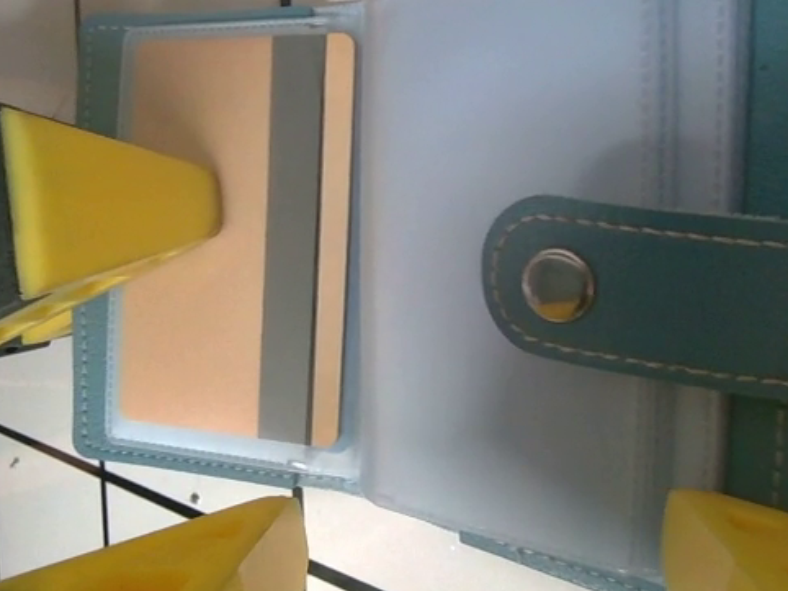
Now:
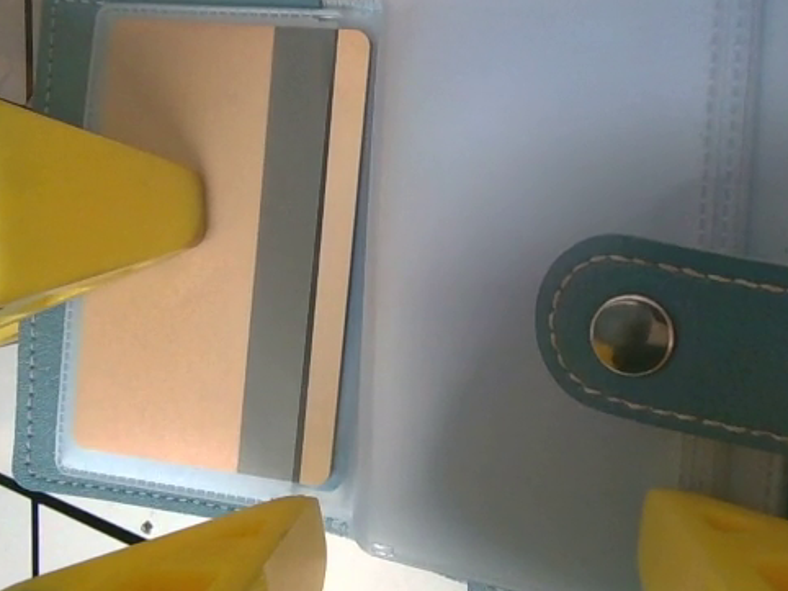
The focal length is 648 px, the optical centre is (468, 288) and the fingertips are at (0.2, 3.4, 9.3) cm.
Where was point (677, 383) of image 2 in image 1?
[602, 327]
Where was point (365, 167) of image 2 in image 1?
[356, 155]
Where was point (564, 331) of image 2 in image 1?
[504, 287]
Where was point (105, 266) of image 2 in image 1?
[135, 254]
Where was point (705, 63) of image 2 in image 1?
[636, 36]
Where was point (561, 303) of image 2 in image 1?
[500, 262]
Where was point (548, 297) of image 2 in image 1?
[489, 257]
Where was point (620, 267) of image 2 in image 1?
[545, 225]
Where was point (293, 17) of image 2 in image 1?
[287, 26]
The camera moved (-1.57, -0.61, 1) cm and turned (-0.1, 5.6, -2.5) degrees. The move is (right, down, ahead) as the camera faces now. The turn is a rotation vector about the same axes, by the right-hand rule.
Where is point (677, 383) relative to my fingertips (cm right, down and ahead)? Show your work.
Match in image 1: (602, 327)
Lens distortion: small
With the camera's turn undone = (602, 327) rotated by (0.1, -5.6, 2.5) degrees = (535, 330)
Shift in x = 535 - 677 = -142 px
Pixels from centre = 535 - 468 = 67 px
Depth = (focal length * move right - pixels from centre * move ahead) / shift = (648 * (-1.57) - 67 * 1) / (-142) = (-1017.36 - 67) / (-142) = -1084.36 / (-142) = 7.6 cm
Right of the camera = (x - centre x) * depth / focal length = (677 - 468) * 7.6 / 648 = 2.5 cm
Down from the camera = (y - centre y) * depth / focal length = (383 - 288) * 7.6 / 648 = 1.1 cm
Offset = (right, down, depth) - fingertips = (2.5, 1.1, 7.6) - (0.2, 3.4, 9.3) = (2.3, -2.3, -1.7) cm
Is that point where the fingertips would close? no
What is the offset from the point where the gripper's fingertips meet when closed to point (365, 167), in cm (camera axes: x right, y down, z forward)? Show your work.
Match in image 1: (356, 155)
Lens distortion: small
With the camera's turn undone = (356, 155) rotated by (0.1, -5.6, 2.5) degrees = (296, 145)
Shift in x = 296 - 365 = -69 px
Pixels from centre = 296 - 468 = -172 px
Depth = (focal length * move right - pixels from centre * move ahead) / shift = (648 * (-1.57) - (-172) * 1) / (-69) = (-1017.36 - (-172)) / (-69) = -845.36 / (-69) = 12.3 cm
Right of the camera = (x - centre x) * depth / focal length = (365 - 468) * 12.3 / 648 = -2.0 cm
Down from the camera = (y - centre y) * depth / focal length = (167 - 288) * 12.3 / 648 = -2.3 cm
Offset = (right, down, depth) - fingertips = (-2.0, -2.3, 12.3) - (0.2, 3.4, 9.3) = (-2.2, -5.7, 3.0) cm
Is that point where the fingertips would close? no
